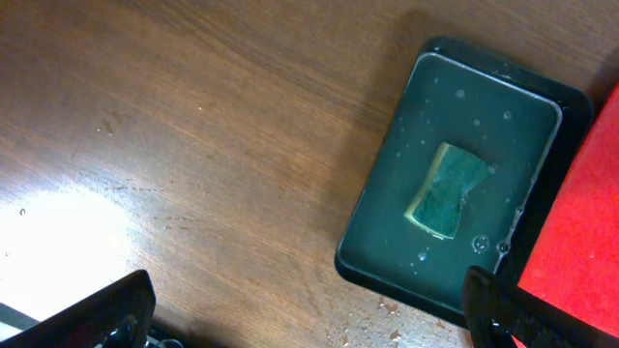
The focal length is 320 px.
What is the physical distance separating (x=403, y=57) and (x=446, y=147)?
11.3cm

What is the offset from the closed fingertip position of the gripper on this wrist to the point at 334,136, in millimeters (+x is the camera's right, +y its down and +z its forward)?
(27, -77, 265)

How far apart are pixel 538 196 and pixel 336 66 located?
10.46 inches

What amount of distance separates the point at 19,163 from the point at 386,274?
444 millimetres

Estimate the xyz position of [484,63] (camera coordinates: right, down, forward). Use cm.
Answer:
(18.6, -12.0, 33.4)

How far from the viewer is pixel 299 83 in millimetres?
359

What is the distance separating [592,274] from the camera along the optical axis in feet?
1.165

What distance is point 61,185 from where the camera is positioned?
36.3 centimetres

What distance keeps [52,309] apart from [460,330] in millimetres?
479

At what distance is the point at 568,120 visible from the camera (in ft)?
1.105

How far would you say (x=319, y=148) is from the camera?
36.0 centimetres

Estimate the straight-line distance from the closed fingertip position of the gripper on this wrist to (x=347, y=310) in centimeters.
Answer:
29.9

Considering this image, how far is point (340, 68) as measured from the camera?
35.9 centimetres

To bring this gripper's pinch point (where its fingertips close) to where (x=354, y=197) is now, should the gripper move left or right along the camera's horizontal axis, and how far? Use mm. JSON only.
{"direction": "right", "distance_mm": 51}

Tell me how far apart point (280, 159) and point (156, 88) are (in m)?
0.166

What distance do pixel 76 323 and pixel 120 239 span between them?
34.8 centimetres

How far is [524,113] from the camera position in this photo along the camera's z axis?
0.348m

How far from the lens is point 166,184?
1.189 feet

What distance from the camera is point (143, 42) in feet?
1.179

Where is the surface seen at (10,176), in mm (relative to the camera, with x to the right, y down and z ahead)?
(-352, 2, 363)

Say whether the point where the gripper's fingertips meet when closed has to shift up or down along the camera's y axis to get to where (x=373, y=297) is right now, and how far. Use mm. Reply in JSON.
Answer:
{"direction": "down", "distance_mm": 108}

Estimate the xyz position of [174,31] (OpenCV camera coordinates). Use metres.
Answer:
(-0.157, -0.165, 0.359)
